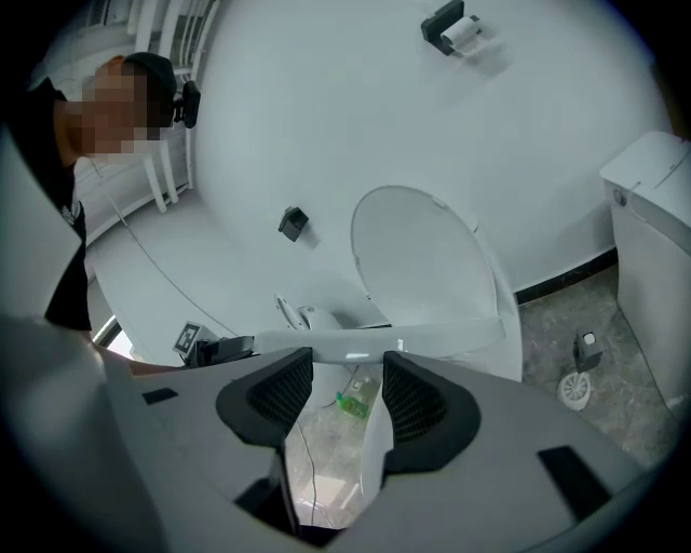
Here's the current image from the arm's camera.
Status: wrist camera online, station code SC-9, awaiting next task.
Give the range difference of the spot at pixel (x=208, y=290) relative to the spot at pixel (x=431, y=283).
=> 1.00 m
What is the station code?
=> SC-9
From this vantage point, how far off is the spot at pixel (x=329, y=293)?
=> 1.30 m
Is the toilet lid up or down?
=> It is up.
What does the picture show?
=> A fisheye view of a bathroom with a toilet, white walls and a grey floor, with gripper jaws in front and a person at the left.
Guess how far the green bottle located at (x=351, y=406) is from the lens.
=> 0.71 m
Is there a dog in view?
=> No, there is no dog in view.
